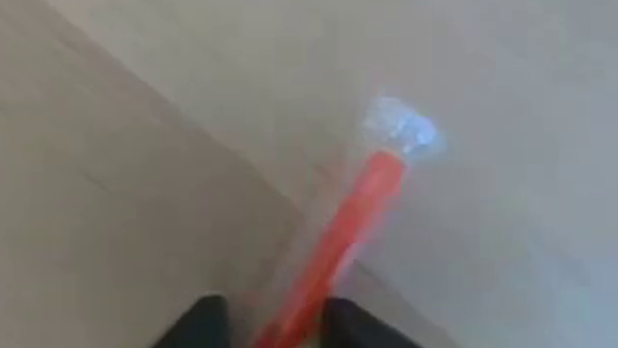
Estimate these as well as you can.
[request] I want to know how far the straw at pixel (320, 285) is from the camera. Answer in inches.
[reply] Roughly 4.4 inches from the viewpoint.
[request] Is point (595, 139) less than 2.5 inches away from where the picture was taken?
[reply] no
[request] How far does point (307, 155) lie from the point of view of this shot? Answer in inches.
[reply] Close to 4.4 inches.
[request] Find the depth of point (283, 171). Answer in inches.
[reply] Maybe 4.3 inches.
